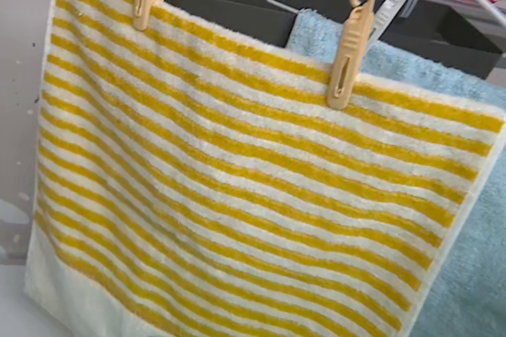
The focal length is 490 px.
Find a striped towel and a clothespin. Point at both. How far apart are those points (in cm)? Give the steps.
Striped towel: at (247, 222), depth ≈ 34.9 cm
Clothespin: at (357, 27), depth ≈ 27.5 cm
Difference in the image plane ≈ 13.0 cm
Depth difference = 34.9 - 27.5 = 7.4 cm
Straight-line distance = sqrt(difference in the image plane^2 + depth difference^2) = sqrt(13.0^2 + 7.4^2) = 15.0 cm
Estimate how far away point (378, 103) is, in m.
0.295
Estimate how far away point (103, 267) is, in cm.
43.5
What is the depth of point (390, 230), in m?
0.323
